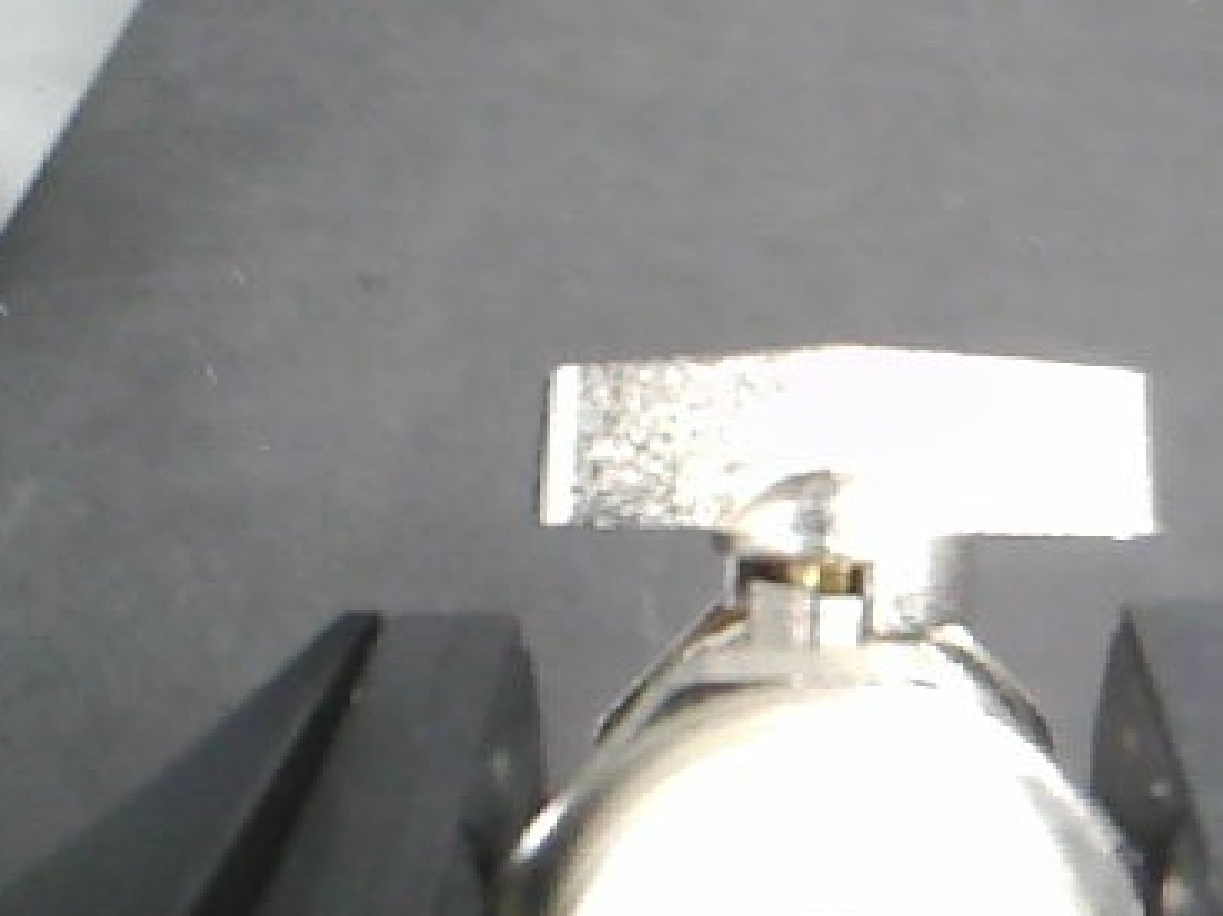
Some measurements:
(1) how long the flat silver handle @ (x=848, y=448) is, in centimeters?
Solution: Approx. 4.9 centimeters.
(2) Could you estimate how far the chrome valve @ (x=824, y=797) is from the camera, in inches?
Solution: Approx. 3.7 inches.
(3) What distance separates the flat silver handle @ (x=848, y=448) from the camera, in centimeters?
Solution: Approx. 12.2 centimeters.
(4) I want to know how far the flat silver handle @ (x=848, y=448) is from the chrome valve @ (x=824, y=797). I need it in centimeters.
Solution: Approx. 3.2 centimeters.
